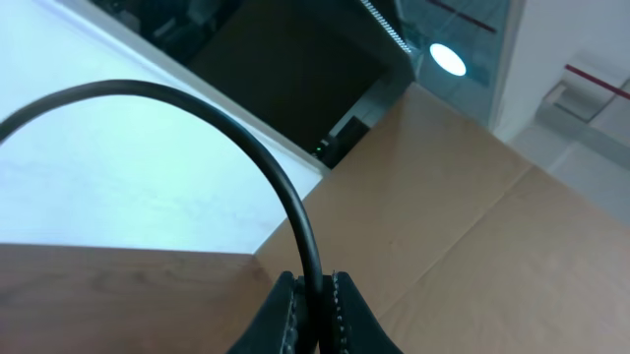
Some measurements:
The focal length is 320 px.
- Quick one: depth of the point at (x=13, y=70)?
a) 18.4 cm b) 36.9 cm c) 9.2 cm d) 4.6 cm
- b
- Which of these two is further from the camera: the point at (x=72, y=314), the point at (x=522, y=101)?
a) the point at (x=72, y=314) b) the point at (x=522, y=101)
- b
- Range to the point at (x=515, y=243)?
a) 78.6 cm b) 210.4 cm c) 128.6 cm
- a
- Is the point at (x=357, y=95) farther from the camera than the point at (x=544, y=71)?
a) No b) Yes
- a
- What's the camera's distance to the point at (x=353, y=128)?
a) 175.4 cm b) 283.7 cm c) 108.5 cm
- c
